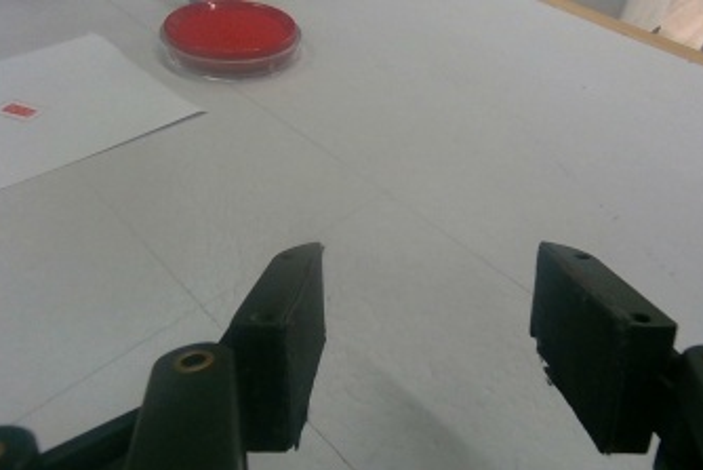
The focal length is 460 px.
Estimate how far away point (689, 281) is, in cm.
18.8
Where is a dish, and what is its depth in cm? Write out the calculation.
Location: (230, 36)
Opposite edges: (163, 37), (297, 37)
Apparent size = 297 - 163 = 134 px
Actual size ~ 7.4 cm
Distance from the camera = focal length * actual size / apparent size = 460 * 7.4 / 134 = 25.4 cm
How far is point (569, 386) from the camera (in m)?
0.087
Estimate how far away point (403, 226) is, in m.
0.190
